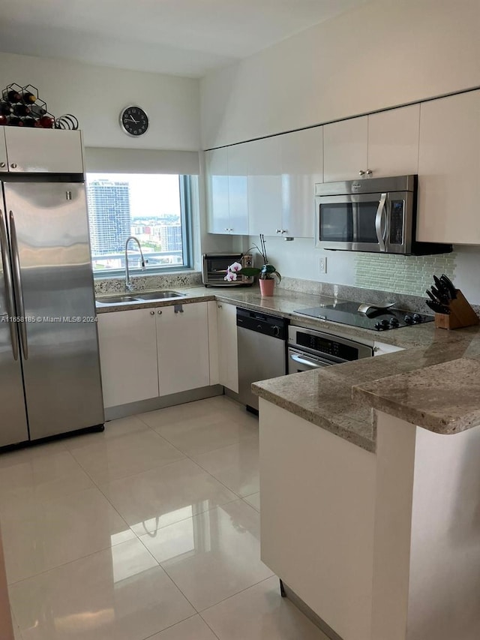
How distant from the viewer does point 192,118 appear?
4559 millimetres

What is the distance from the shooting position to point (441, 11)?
8.38 feet

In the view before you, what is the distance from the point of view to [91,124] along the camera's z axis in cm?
412

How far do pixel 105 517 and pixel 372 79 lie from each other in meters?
2.81

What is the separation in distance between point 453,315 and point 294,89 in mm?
1858

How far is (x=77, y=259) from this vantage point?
3553 millimetres

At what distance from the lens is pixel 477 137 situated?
98.4 inches

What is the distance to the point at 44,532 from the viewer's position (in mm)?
2666

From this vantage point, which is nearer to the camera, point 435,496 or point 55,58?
point 435,496

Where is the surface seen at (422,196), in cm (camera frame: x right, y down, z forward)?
(96, -65, 278)

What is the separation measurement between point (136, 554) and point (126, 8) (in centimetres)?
290

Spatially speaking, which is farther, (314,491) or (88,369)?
(88,369)

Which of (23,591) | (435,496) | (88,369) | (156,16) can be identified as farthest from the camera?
(88,369)

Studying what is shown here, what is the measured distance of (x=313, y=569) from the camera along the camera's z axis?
185 cm

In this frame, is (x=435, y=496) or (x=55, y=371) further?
(x=55, y=371)

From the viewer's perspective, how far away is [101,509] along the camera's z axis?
2863 mm

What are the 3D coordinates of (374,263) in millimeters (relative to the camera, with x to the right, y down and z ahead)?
(911, -380, 3568)

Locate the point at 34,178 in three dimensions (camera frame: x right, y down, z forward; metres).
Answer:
(-1.32, -0.91, 3.39)

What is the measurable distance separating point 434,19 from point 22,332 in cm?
296

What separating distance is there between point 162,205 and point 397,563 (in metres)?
3.92

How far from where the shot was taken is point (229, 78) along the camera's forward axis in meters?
4.18

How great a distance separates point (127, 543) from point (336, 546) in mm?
1246

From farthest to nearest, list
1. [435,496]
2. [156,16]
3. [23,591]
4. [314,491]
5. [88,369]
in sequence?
[88,369] > [156,16] > [23,591] > [314,491] > [435,496]
